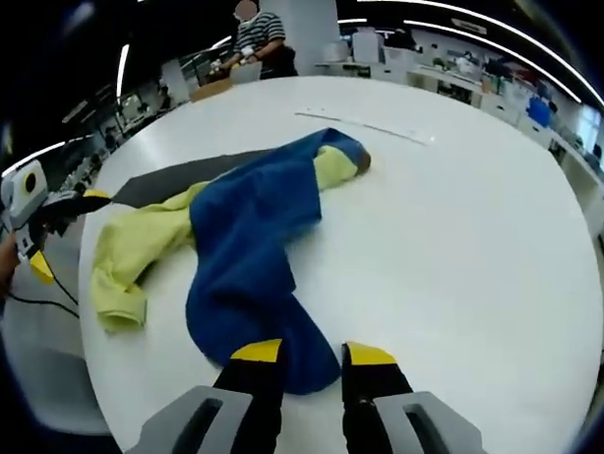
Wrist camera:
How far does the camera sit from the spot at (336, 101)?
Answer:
roughly 467 millimeters
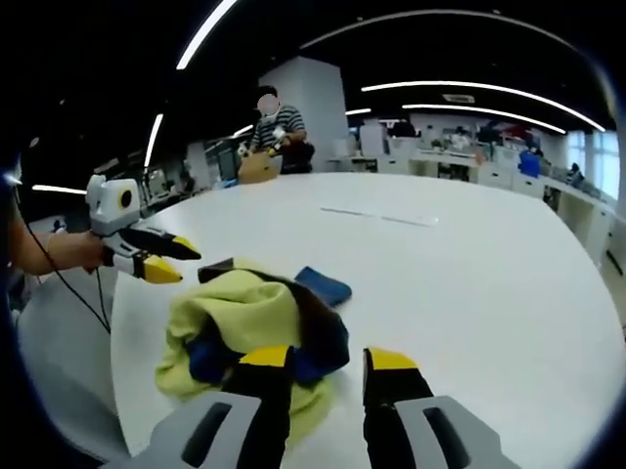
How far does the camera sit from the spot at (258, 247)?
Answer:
roughly 387 millimeters
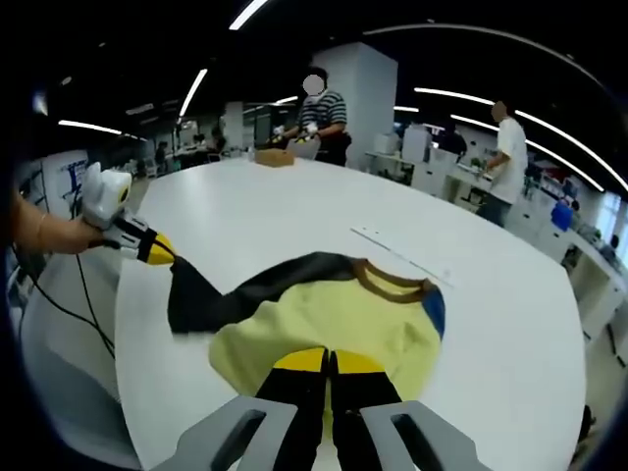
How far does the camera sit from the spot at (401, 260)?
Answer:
roughly 412 millimeters
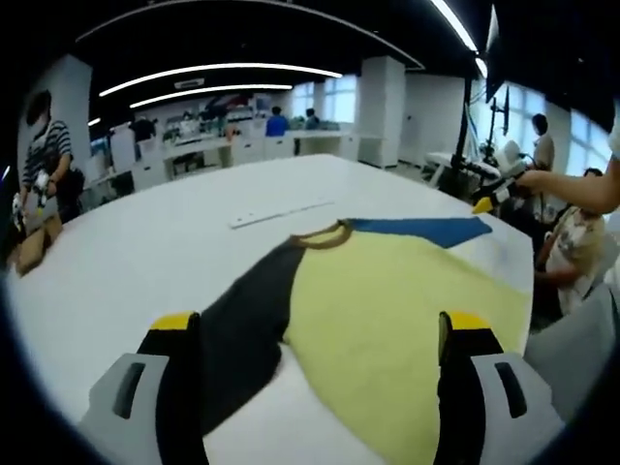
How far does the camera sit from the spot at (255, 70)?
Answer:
roughly 4389 millimeters
